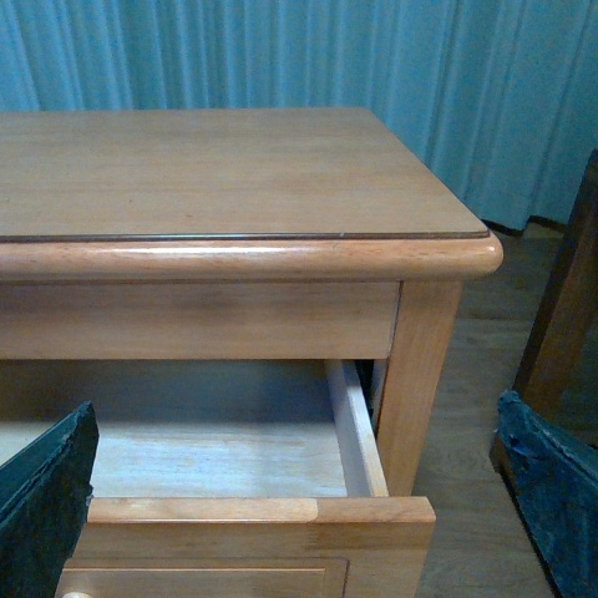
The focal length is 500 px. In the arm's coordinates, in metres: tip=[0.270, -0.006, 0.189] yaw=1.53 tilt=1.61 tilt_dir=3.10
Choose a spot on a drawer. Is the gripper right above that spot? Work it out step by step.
Drawer: at (241, 480)
Going straight down, the gripper lands at: (288, 552)
Error right in the picture ≈ -0.024 m
Error up in the picture ≈ 0.191 m
Picture right, in the arm's axes = (cos(yaw), sin(yaw)) = (cos(1.53), sin(1.53)) = (0.041, 0.999)
Picture up, in the arm's axes = (-sin(yaw), cos(yaw)) = (-0.999, 0.041)
Move = error right * picture right + error up * picture up = -0.024 * (0.041, 0.999) + 0.191 * (-0.999, 0.041) = (-0.192, -0.016) m
Target = tip + move = (0.270, -0.006) + (-0.192, -0.016) = (0.078, -0.022) m
Distance to move = sqrt((-0.192)^2 + (-0.016)^2) = 0.193 m
Lined up (within 0.02 m)? 0.193 >= 0.02, so no
